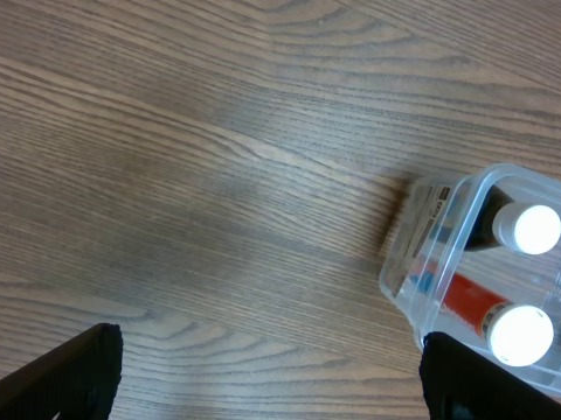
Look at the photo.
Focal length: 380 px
Query: distance gripper fingertips→the white cap at (527, 225)? Reply in plain English.
Result: roughly 19.3 cm
